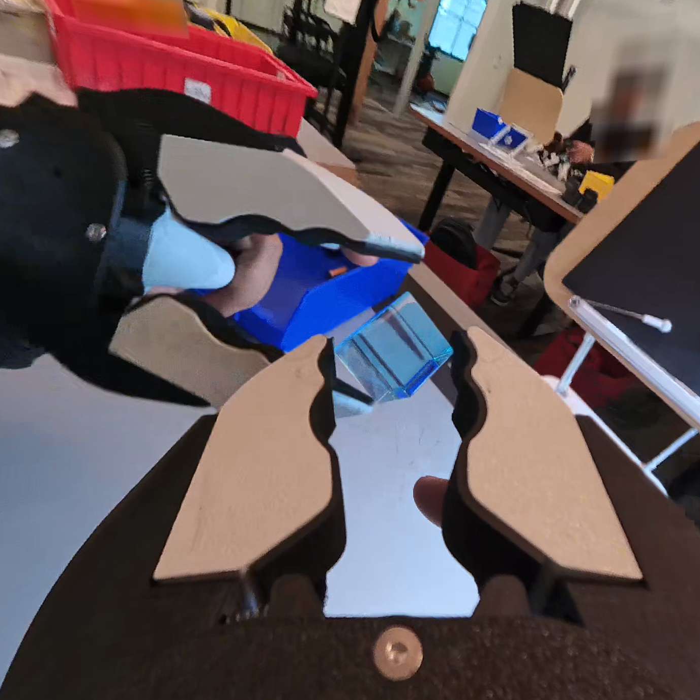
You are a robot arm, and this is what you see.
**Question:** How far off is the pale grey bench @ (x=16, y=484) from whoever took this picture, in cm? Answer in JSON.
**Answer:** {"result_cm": 31.0}

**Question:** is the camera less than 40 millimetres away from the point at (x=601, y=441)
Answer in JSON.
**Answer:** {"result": false}

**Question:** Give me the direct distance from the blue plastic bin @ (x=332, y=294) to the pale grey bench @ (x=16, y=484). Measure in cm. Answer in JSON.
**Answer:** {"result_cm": 30.2}

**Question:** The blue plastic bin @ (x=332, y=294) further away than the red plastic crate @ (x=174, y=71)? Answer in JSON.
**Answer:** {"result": false}

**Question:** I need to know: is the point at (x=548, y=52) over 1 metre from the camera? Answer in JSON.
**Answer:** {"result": true}

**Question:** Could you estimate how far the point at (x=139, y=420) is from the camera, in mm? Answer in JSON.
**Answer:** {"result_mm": 372}

